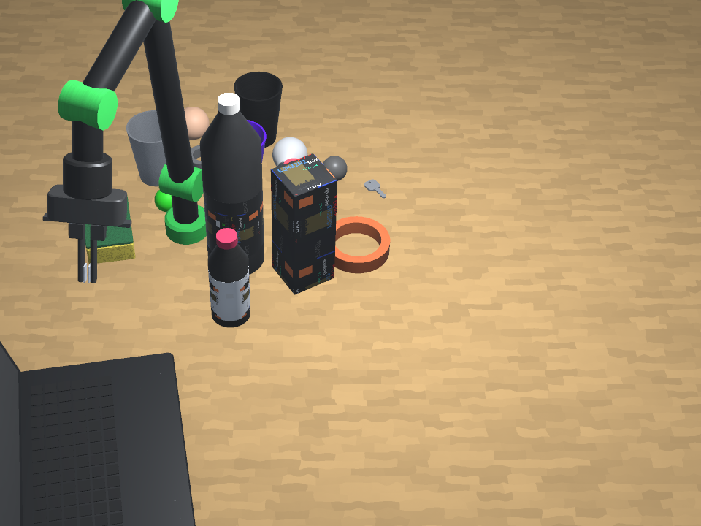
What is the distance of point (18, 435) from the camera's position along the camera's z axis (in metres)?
1.613

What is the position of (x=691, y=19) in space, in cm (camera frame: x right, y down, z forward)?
(67.9, -48.5, 239.8)

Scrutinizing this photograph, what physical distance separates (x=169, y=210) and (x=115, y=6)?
63.9 centimetres

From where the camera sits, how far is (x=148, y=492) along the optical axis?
1.570 m

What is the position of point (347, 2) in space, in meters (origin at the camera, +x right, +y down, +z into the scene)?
(-0.007, -0.518, 2.399)

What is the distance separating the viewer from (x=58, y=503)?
1.552 m

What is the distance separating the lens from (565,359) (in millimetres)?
1768

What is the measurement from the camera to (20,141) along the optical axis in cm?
207.0

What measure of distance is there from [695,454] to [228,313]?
68.9cm

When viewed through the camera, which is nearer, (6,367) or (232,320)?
(6,367)

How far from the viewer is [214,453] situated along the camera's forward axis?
1631 millimetres

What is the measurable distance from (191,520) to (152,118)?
728 millimetres

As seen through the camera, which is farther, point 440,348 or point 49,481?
point 440,348

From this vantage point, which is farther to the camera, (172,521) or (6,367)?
(6,367)

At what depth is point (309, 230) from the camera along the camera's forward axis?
1760mm

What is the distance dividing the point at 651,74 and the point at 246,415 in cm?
108.1

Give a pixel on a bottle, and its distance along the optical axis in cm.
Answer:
(234,180), 171.9 cm

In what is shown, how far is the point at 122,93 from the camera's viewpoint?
2172 mm
